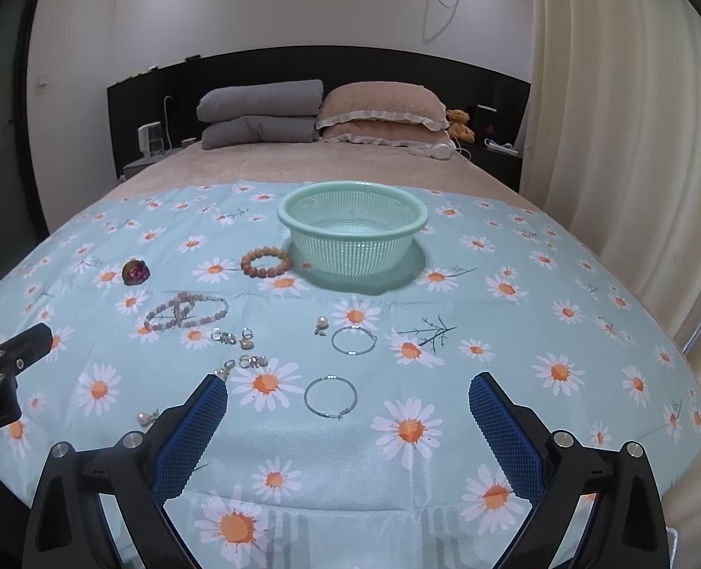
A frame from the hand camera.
Is the point at (382, 351) in front of the point at (543, 135), as seen from the camera? Return a boolean. -> true
Tell me how far into the scene the point at (421, 440) sits, measured from the camera. Answer in a sentence. -> The camera sees the point at (421, 440) at a depth of 0.21 meters.
Need to know the nearer one: the point at (195, 136) or the point at (113, 356). Answer in a sentence. -> Measured from the camera, the closer of the point at (195, 136) and the point at (113, 356) is the point at (113, 356).
Estimate how far from the lens the point at (130, 83) is. Answer in a sentence. -> From the lens, the point at (130, 83) is about 1.34 meters away.
Are the camera and the point at (520, 102) more than 0.82 meters apart? Return a boolean. -> true
